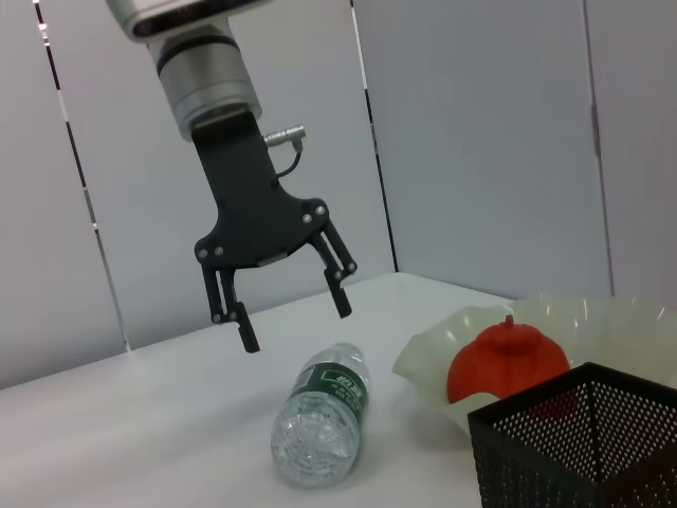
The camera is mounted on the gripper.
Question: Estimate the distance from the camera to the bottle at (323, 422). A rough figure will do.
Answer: Roughly 43 cm

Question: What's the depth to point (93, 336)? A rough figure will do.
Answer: Roughly 84 cm

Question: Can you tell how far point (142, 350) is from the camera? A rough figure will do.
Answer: Roughly 82 cm

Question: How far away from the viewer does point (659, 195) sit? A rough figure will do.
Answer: Roughly 55 cm

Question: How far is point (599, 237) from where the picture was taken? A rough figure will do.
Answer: Roughly 62 cm

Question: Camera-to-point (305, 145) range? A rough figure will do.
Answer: Roughly 91 cm

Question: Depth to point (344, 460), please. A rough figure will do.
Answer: Roughly 43 cm

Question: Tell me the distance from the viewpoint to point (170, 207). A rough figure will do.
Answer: Roughly 86 cm

